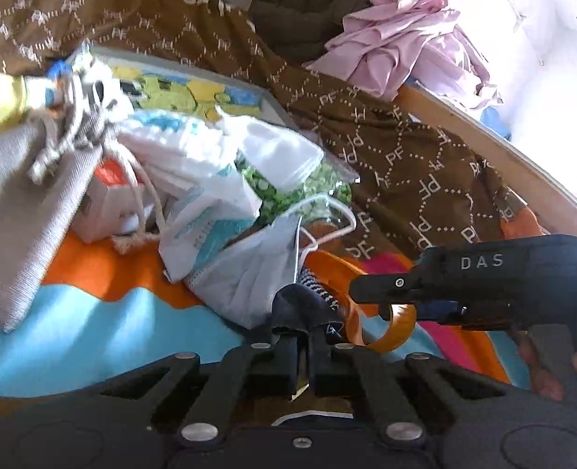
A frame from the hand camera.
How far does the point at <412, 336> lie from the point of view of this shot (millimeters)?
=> 262 mm
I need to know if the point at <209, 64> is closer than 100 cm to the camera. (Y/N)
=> Y
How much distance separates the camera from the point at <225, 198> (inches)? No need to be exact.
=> 9 in
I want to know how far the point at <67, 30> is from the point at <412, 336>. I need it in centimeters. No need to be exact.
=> 69 cm
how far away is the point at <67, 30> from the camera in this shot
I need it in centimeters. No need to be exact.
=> 44 cm
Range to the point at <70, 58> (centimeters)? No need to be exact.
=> 38 cm
